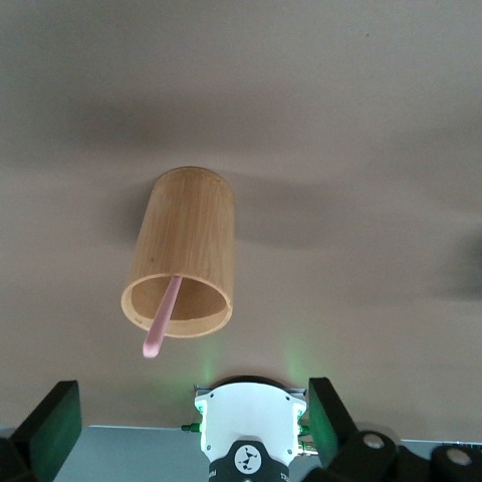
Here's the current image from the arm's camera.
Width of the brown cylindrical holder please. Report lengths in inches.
3.1 in
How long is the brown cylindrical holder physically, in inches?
5.8 in
